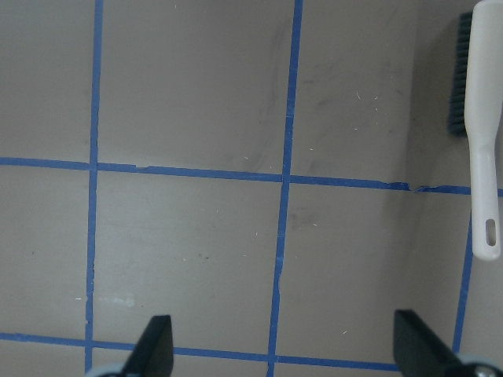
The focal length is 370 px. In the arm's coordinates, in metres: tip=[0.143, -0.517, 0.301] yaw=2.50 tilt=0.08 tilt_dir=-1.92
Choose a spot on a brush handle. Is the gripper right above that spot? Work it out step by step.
Brush handle: pixel (484, 211)
Spot straight below the gripper: (270, 228)
Error right in the picture ≈ 0.219 m
Error up in the picture ≈ 0.024 m
Picture right, in the arm's axes = (cos(yaw), sin(yaw)) = (cos(2.50), sin(2.50)) = (-0.801, 0.598)
Picture up, in the arm's axes = (-sin(yaw), cos(yaw)) = (-0.598, -0.801)
Move = error right * picture right + error up * picture up = 0.219 * (-0.801, 0.598) + 0.024 * (-0.598, -0.801) = (-0.190, 0.112) m
New position = tip + move = (0.143, -0.517) + (-0.190, 0.112) = (-0.047, -0.405) m
Length of the move = sqrt((-0.190)^2 + 0.112^2) = 0.221 m
Lined up (within 0.02 m)? 0.221 >= 0.02, so no
